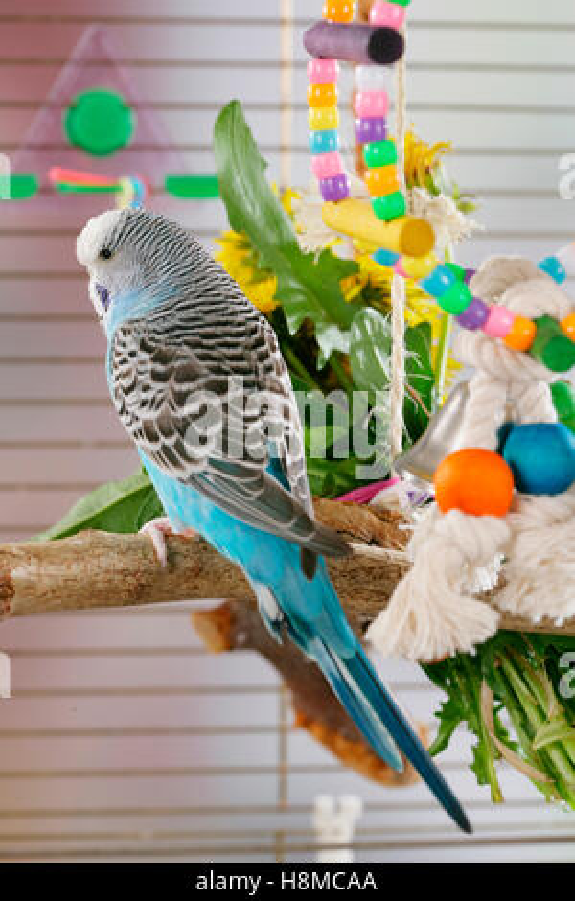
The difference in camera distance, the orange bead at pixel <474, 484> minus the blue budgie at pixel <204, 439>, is -65 millimetres.
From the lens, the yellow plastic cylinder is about 355 millimetres away.
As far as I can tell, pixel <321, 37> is 359 millimetres from the camera.
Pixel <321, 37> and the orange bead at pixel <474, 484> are 112 millimetres apart.
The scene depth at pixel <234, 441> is 409 millimetres.
